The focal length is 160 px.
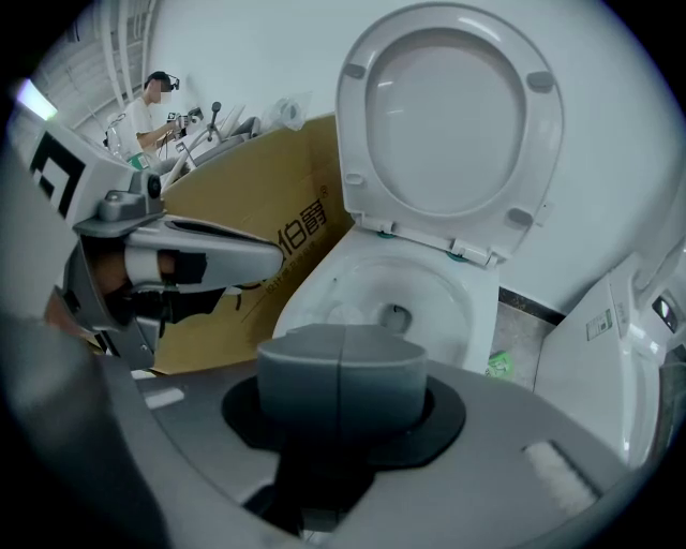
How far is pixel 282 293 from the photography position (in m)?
0.415

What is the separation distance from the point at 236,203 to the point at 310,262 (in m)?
0.258

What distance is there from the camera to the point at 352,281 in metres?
0.401

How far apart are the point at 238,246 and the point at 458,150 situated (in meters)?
0.300

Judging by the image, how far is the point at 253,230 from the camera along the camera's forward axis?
11.69 inches

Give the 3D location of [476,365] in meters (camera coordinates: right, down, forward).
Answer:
(0.191, 0.139, 0.179)

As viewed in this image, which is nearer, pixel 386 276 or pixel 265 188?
pixel 265 188

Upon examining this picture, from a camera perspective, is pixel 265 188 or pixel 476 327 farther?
pixel 265 188

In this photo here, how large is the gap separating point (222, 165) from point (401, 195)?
0.317 m

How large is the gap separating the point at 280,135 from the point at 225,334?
439 mm

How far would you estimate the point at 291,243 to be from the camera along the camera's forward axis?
389 millimetres

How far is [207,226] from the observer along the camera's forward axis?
10.6 cm

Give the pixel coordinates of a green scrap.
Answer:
[500, 367]

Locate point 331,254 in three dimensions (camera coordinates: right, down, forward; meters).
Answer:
(-0.034, -0.037, 0.366)

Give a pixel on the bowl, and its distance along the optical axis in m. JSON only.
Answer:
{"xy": [391, 305], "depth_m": 0.474}

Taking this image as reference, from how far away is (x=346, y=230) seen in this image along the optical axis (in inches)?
22.21

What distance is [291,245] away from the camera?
390 millimetres

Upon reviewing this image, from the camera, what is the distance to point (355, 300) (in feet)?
1.371

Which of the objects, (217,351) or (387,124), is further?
(217,351)
